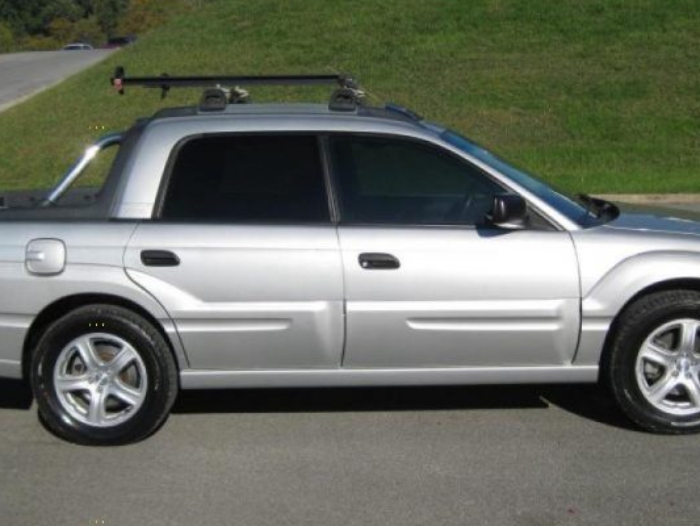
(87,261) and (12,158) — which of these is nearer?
(87,261)

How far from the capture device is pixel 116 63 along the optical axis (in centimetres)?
2764

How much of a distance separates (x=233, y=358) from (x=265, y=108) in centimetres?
148

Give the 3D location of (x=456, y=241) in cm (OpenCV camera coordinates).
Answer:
(54, -11, 599)

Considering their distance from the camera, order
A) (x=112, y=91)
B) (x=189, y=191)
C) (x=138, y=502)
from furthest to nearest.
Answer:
(x=112, y=91) → (x=189, y=191) → (x=138, y=502)

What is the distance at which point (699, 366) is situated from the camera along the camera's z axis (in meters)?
6.01

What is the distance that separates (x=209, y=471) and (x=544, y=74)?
20216 millimetres

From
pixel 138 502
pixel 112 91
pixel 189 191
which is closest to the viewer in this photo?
pixel 138 502

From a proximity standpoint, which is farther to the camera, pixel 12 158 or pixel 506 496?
pixel 12 158

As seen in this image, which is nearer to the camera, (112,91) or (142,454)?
(142,454)

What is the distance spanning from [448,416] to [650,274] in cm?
135

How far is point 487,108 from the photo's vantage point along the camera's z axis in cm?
2298

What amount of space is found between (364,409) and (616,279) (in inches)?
63.0

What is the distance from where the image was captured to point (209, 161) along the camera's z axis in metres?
6.19

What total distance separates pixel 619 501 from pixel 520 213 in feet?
5.06

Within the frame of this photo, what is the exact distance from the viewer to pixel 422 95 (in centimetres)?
2387

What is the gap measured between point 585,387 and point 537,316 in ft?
4.12

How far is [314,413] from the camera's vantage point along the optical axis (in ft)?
21.6

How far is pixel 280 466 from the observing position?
567 cm

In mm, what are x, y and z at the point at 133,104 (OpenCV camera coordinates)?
(-4484, -3275, 24478)

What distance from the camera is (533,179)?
21.9 feet

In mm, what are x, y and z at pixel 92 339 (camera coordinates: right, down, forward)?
(-1299, 388, 5977)

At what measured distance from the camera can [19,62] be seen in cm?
3965
